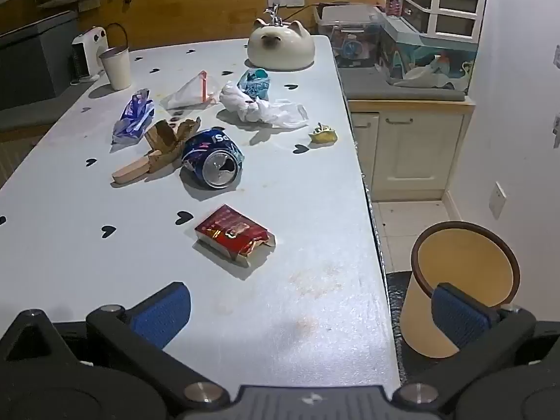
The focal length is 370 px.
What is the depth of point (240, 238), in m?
0.411
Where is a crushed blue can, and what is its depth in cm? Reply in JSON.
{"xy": [212, 157], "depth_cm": 49.5}
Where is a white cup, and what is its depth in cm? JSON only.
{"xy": [117, 66], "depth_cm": 78.3}
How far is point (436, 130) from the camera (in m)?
1.346
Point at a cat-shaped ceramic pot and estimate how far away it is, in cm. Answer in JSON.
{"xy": [281, 47], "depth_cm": 82.0}
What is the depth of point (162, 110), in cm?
72.7
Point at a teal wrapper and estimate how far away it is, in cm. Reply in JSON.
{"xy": [255, 84], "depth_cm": 69.8}
